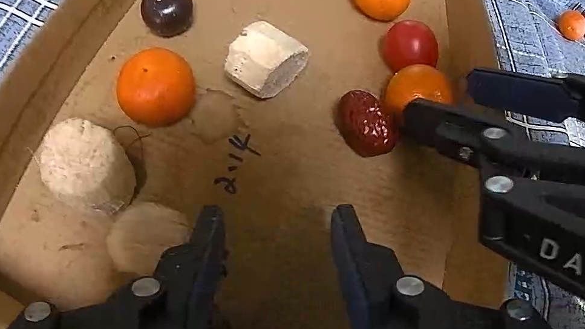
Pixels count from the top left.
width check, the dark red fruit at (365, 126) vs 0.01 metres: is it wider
yes
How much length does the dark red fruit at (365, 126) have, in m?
about 0.032 metres
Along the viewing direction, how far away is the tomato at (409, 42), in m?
about 0.183 metres
